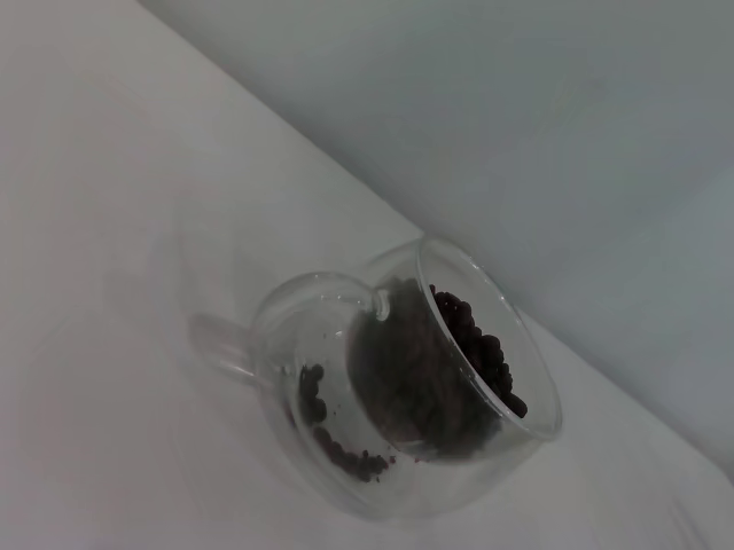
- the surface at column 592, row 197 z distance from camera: 0.53 meters.
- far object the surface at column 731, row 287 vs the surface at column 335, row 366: The surface at column 731, row 287.
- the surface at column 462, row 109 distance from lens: 0.46 meters.
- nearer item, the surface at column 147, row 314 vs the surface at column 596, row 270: The surface at column 147, row 314.
